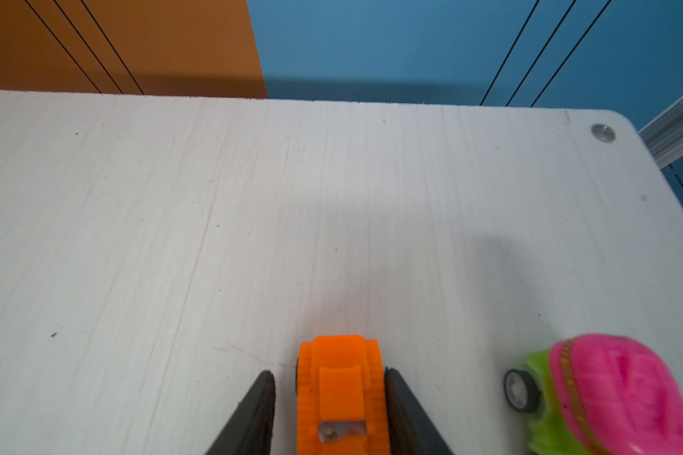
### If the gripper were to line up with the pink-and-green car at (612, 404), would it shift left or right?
Right.

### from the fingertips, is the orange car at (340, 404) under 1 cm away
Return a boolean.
False

